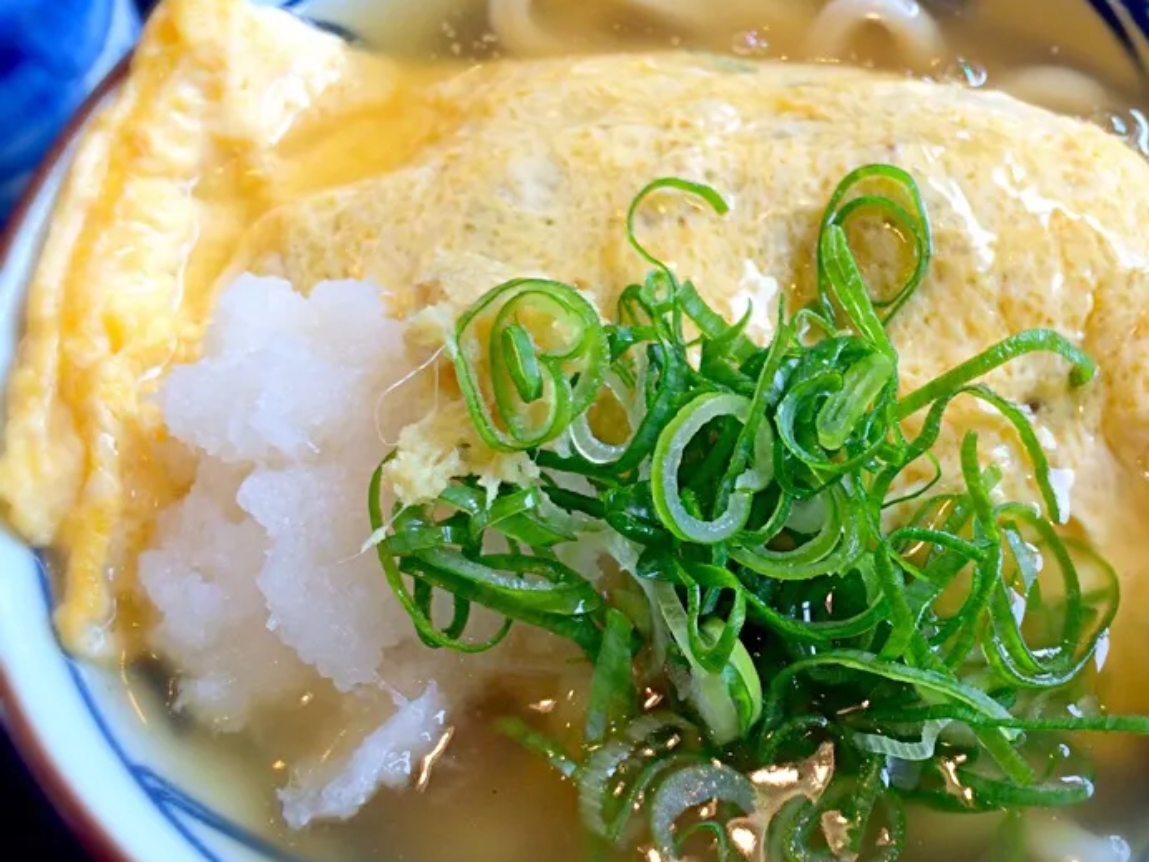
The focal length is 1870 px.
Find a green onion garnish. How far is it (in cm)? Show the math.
Pixel: (769, 563)
Opposite edges: (464, 318), (1068, 803)
Span in the image = √((1068 - 464)² + (803 - 318)²) = 775 px
Real span ≈ 8.8 cm
Distance = focal length × real span / span in the image = 1870 × 8.8 / 775 = 21.2 cm
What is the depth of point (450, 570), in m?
0.207
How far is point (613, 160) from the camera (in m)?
0.231
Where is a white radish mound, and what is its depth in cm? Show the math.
Pixel: (288, 530)
Opposite edges: (273, 281), (312, 819)
Span in the image = √((312 - 273)² + (819 - 281)²) = 539 px
Real span ≈ 6.3 cm
Distance = focal length × real span / span in the image = 1870 × 6.3 / 539 = 21.9 cm
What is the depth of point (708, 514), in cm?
20.6
